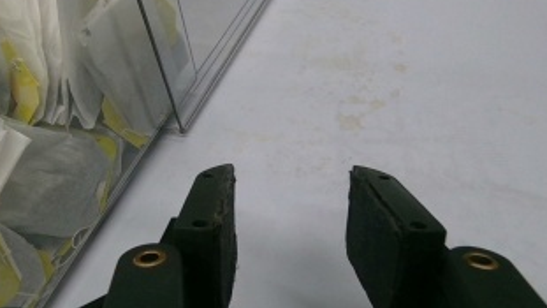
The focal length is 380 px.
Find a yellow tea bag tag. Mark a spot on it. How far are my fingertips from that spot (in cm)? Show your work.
Where the fingertips would meet: at (291, 206), depth ~ 11.2 cm
Yellow tea bag tag: at (25, 83), depth ~ 11.9 cm
Ahead = object depth - fingertip depth = 11.9 - 11.2 = 0.7 cm
Right of the fingertips ~ -8.2 cm
Down from the fingertips ~ -3.8 cm
Straight-line distance = sqrt(ahead**2 + right**2 + down**2) = sqrt(0.7**2 + (-8.2)**2 + (-3.8)**2) = 9.1 cm
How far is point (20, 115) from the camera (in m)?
0.120
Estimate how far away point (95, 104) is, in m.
0.138
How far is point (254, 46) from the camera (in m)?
0.225
